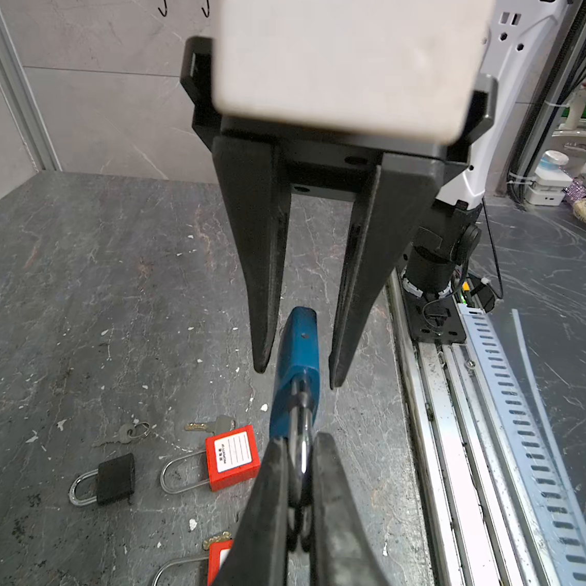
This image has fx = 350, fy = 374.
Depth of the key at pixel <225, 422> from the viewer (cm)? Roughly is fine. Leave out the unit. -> 36
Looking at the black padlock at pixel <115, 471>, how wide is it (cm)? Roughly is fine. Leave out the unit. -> 3
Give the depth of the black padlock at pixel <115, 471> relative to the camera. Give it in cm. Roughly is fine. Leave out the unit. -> 31
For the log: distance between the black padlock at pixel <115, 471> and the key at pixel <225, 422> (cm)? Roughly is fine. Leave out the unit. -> 10
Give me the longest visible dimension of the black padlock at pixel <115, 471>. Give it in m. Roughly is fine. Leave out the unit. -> 0.06
